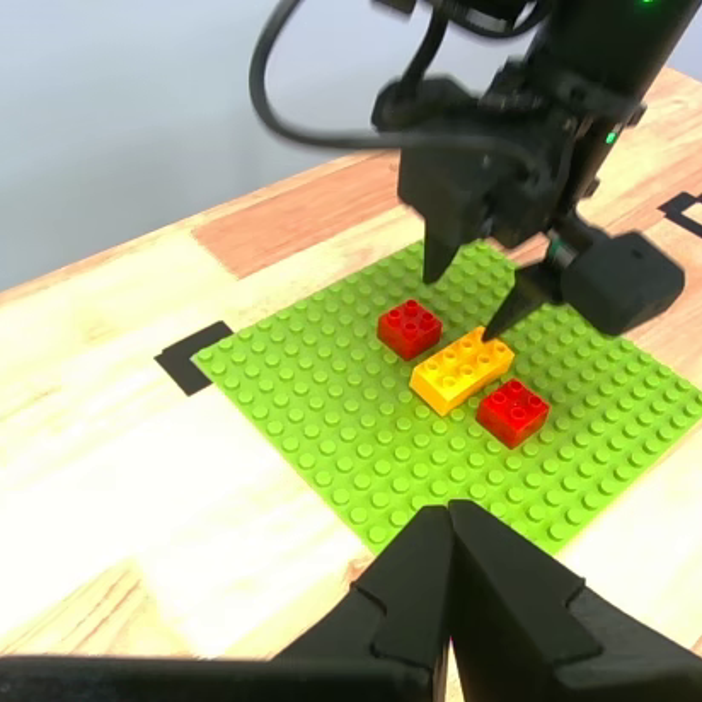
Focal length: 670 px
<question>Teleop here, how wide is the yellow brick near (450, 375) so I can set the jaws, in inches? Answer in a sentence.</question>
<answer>The true width of the yellow brick near (450, 375) is 1.4 in.</answer>
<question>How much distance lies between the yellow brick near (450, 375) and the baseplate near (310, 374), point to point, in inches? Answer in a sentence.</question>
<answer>Between the yellow brick near (450, 375) and the baseplate near (310, 374), the distance is 3.6 in.</answer>
